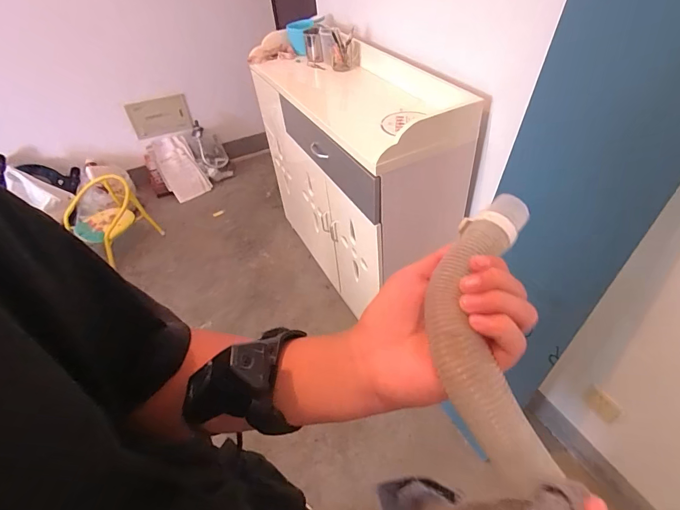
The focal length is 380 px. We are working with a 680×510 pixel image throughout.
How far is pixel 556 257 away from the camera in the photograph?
820 millimetres

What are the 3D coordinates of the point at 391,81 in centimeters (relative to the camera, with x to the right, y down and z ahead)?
(16.8, -56.2, 120.7)

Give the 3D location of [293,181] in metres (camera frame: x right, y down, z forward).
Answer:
(-0.196, -0.313, 1.633)

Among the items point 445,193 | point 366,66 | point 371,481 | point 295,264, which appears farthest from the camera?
point 295,264

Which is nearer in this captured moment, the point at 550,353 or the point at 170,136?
the point at 550,353

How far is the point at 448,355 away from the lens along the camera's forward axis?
0.229 metres

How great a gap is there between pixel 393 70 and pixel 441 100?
0.765 feet

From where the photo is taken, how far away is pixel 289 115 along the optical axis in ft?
4.414

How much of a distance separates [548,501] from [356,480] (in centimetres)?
112.7

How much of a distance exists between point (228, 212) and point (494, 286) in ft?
6.873

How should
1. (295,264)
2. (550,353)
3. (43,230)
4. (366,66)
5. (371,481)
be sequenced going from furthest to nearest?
1. (295,264)
2. (366,66)
3. (371,481)
4. (550,353)
5. (43,230)

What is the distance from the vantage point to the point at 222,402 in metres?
0.263

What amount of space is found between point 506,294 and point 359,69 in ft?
4.157

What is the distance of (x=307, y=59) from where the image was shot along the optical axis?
1.419 meters

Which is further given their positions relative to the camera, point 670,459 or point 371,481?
point 371,481

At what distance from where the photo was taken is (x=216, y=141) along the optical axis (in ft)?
7.854

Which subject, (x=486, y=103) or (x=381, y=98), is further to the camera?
(x=381, y=98)

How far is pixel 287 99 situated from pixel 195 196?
4.124ft

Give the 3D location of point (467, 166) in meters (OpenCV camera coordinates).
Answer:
(0.337, -0.235, 0.980)

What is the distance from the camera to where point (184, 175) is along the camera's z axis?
7.660ft

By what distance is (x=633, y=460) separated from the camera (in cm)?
92.6

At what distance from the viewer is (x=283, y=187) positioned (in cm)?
182.2
